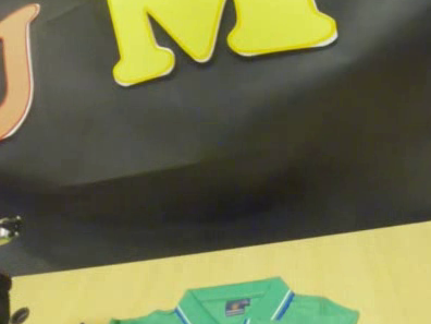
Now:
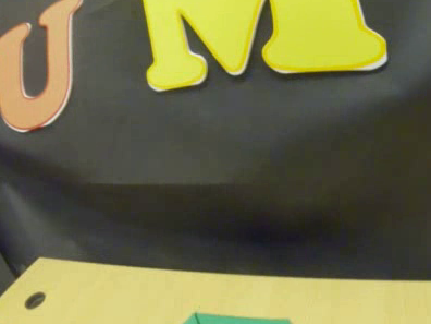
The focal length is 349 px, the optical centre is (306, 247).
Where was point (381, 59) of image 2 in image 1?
[332, 36]
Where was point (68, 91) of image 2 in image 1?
[29, 98]
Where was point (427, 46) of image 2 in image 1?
[369, 22]
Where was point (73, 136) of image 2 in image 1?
[36, 143]
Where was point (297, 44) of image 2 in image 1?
[259, 29]
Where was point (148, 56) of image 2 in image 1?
[114, 54]
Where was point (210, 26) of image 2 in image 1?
[177, 21]
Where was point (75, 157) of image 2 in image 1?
[40, 164]
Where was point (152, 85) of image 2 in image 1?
[120, 81]
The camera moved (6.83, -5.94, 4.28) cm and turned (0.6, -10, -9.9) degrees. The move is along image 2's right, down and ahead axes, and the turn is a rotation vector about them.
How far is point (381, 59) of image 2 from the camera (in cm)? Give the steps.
Match in image 1: (332, 36)
Lens distortion: too large to triangulate
Depth by eye ≈ 34.1 cm
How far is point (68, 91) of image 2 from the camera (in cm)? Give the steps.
Match in image 1: (29, 98)
Lens distortion: too large to triangulate
Depth by eye ≈ 45.6 cm
